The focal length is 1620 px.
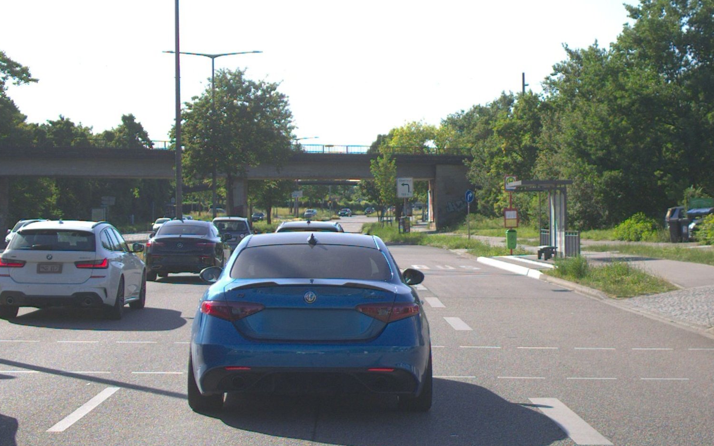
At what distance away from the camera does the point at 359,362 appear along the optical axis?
37.3 feet

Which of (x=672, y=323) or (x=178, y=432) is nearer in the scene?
(x=178, y=432)

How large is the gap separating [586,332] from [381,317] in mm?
11945

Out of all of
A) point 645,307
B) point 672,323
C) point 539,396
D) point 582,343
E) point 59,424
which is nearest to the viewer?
point 59,424

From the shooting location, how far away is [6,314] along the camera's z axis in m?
23.0

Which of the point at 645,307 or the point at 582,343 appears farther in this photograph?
the point at 645,307

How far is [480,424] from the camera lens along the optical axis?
12.3m

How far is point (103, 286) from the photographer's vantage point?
888 inches

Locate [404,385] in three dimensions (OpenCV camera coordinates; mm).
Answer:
(331, 1122, 11275)

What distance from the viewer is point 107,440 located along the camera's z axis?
442 inches

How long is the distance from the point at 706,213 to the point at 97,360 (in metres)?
56.2

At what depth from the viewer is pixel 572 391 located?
14802 millimetres

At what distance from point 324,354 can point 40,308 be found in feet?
42.0

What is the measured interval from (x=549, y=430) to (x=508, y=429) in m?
0.31

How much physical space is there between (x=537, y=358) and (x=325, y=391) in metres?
7.57

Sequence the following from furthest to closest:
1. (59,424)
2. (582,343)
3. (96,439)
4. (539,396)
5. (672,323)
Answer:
(672,323)
(582,343)
(539,396)
(59,424)
(96,439)

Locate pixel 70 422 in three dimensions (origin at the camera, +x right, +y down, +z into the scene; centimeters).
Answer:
(-215, 149, 1221)

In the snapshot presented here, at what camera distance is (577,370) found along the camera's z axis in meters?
17.1

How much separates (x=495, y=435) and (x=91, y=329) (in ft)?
37.6

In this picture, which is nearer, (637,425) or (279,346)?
(279,346)

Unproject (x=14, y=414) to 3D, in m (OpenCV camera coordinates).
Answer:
(-2.69, 1.49, 12.75)

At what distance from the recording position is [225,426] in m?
12.0

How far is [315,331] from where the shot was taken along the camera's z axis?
37.6 ft
